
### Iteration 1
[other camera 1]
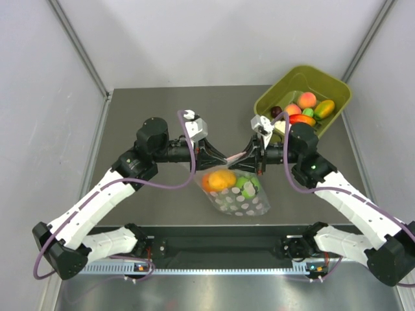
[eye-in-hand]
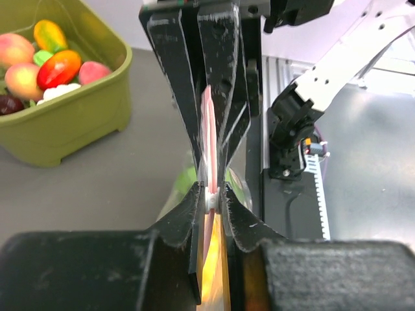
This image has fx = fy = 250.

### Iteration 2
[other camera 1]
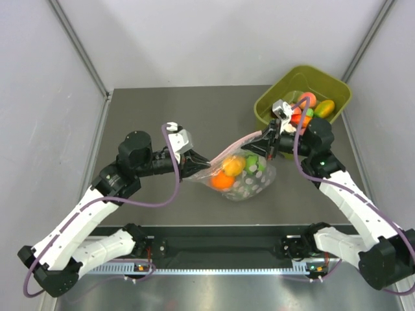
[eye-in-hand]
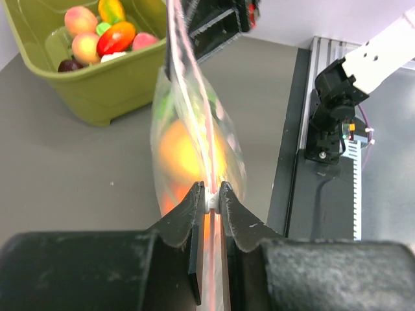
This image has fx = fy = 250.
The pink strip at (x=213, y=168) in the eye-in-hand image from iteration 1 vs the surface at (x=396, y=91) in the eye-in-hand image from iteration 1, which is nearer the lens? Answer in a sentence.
Between the pink strip at (x=213, y=168) in the eye-in-hand image from iteration 1 and the surface at (x=396, y=91) in the eye-in-hand image from iteration 1, the one more in the foreground is the pink strip at (x=213, y=168) in the eye-in-hand image from iteration 1.
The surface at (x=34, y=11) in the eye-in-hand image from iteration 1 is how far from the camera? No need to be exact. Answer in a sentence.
The surface at (x=34, y=11) in the eye-in-hand image from iteration 1 has a depth from the camera of 58 cm.
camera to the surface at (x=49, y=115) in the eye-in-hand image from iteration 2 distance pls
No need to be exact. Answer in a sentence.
The z-distance from the camera to the surface at (x=49, y=115) in the eye-in-hand image from iteration 2 is 56 cm.
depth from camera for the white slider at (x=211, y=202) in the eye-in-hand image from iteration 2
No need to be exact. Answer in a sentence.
Measured from the camera, the white slider at (x=211, y=202) in the eye-in-hand image from iteration 2 is 14 cm away.
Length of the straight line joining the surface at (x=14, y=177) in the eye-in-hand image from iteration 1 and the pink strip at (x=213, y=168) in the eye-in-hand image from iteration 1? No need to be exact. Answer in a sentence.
The direct distance between the surface at (x=14, y=177) in the eye-in-hand image from iteration 1 and the pink strip at (x=213, y=168) in the eye-in-hand image from iteration 1 works out to 49 cm.
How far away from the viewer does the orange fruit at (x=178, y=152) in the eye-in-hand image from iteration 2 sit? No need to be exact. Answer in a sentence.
The orange fruit at (x=178, y=152) in the eye-in-hand image from iteration 2 is at a depth of 21 cm.
